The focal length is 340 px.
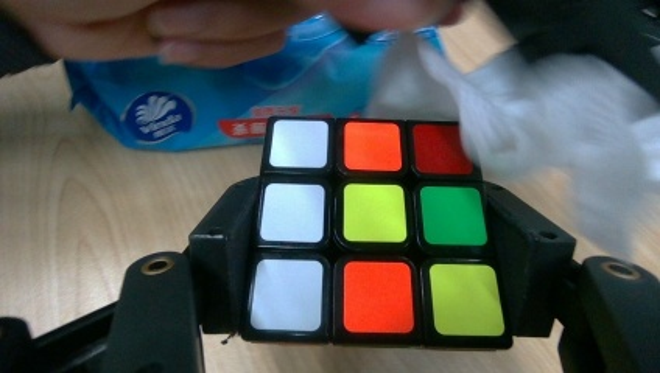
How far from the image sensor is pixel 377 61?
0.579ft

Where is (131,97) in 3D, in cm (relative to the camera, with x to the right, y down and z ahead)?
(-9.5, -4.3, 16.2)

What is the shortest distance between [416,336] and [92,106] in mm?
181

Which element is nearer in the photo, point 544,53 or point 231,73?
point 544,53

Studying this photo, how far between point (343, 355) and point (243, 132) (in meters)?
0.123

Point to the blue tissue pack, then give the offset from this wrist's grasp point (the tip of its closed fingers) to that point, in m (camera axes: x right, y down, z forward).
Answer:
(193, 100), offset (-0.079, -0.051, 0.061)

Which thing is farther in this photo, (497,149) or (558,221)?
(558,221)

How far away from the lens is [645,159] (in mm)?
89

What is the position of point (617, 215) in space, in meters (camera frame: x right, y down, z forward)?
(0.088, 0.009, 0.103)

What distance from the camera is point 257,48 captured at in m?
0.115

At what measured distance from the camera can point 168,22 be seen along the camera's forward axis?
96 mm

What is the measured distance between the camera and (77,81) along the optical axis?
156mm

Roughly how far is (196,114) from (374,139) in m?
0.121

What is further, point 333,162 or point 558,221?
point 558,221

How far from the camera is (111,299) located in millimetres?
152

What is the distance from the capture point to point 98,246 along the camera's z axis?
0.164 m

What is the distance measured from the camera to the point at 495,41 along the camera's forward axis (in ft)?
0.976

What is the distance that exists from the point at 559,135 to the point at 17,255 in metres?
0.223
